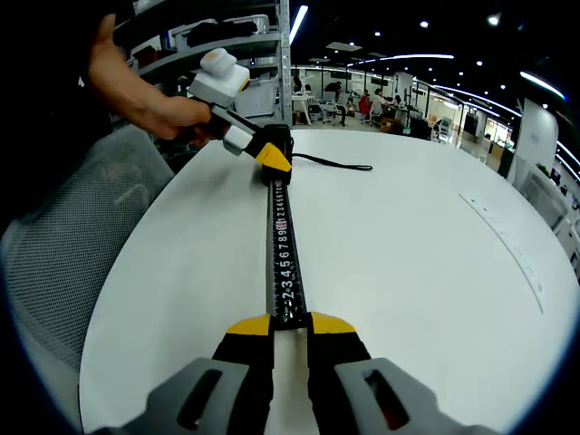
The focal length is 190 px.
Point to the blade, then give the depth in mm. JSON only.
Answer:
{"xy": [283, 257], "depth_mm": 159}

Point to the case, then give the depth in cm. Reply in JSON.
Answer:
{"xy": [277, 146], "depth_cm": 26.0}

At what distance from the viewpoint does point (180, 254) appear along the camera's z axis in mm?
182

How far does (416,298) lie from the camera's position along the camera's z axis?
134 mm

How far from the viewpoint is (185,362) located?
98 millimetres

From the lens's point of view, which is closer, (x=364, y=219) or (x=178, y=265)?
(x=178, y=265)

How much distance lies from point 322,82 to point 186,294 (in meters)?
6.33

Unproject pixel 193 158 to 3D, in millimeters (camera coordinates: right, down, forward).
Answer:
(-262, -174, 431)

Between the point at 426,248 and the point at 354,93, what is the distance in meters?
6.08

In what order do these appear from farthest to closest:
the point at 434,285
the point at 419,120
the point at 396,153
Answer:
the point at 419,120
the point at 396,153
the point at 434,285

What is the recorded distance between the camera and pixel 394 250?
0.18 meters

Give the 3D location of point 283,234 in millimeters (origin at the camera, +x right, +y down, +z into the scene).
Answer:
(-10, 9, 182)

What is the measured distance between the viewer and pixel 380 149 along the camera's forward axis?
434 millimetres

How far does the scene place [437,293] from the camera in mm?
134

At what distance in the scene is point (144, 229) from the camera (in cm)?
21.5

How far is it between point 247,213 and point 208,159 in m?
0.26

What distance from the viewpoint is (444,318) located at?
0.11 meters

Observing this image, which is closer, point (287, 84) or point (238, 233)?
point (238, 233)

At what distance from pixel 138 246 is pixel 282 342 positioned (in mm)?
214
